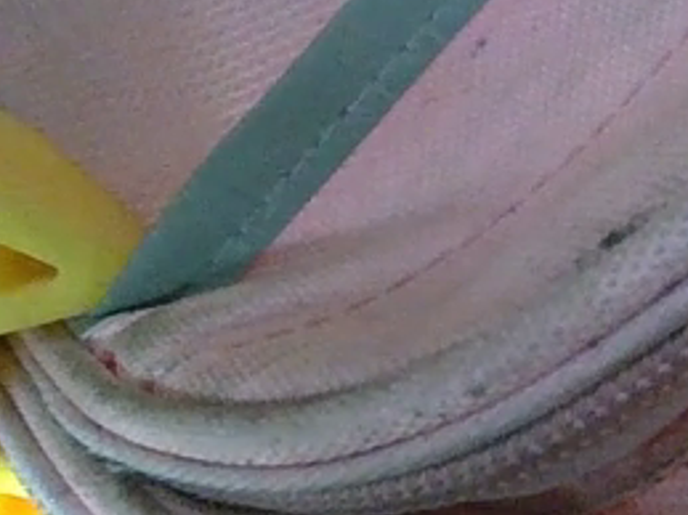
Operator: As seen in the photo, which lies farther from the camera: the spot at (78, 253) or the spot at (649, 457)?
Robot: the spot at (78, 253)
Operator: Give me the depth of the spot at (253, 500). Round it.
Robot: about 8 cm
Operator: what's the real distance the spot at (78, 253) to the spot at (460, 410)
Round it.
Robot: about 4 cm
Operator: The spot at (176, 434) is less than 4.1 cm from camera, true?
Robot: no
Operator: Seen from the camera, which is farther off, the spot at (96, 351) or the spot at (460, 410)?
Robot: the spot at (96, 351)
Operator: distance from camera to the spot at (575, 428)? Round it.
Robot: about 7 cm
